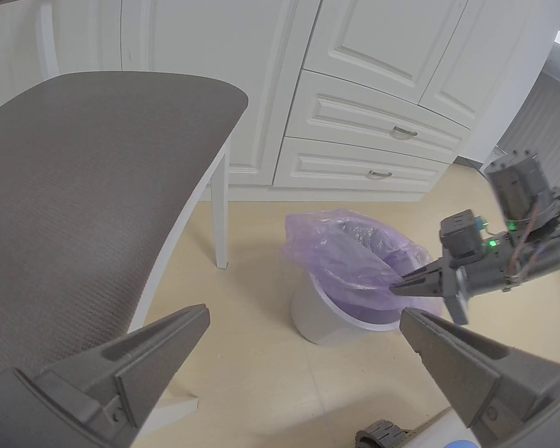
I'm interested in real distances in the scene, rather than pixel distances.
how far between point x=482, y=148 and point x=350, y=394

2451 mm

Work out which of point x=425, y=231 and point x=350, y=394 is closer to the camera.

point x=350, y=394

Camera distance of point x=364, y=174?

721 mm

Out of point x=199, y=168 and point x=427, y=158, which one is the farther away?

point x=427, y=158

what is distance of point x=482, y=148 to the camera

1482 mm

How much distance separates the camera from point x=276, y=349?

450 mm

